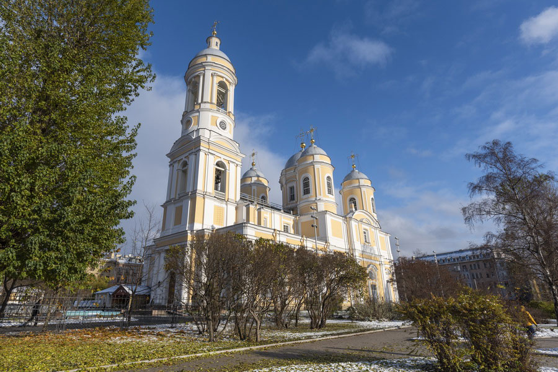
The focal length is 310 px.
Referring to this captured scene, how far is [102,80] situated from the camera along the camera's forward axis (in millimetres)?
11078

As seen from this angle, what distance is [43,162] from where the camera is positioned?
8648 mm

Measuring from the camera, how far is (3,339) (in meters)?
9.74

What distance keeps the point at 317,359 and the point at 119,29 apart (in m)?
13.6

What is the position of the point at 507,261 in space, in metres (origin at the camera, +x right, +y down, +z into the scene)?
(11.80, 3.92, 16.19)

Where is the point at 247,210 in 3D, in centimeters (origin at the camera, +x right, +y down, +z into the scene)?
(-307, 240, 3077)

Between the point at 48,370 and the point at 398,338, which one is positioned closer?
the point at 48,370

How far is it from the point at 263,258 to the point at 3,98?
8.95 m

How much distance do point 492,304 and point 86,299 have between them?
90.6 feet

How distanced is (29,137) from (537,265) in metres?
22.0

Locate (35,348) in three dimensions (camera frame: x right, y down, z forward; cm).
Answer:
(-649, 433, 834)

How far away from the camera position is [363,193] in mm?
47906

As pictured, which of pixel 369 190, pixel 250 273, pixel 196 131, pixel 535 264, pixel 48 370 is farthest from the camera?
pixel 369 190

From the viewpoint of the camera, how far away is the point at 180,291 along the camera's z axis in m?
23.3

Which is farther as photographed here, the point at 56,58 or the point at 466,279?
the point at 466,279

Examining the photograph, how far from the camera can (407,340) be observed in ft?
38.5

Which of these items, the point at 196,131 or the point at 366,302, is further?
the point at 196,131

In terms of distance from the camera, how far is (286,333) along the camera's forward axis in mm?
13109

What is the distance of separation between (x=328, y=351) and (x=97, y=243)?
777 centimetres

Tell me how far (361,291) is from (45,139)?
55.1ft

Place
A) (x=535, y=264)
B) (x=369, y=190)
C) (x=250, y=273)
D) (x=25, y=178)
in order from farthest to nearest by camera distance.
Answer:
(x=369, y=190) → (x=535, y=264) → (x=250, y=273) → (x=25, y=178)

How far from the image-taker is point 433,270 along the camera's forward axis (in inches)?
1219

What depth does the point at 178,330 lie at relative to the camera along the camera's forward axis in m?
13.4
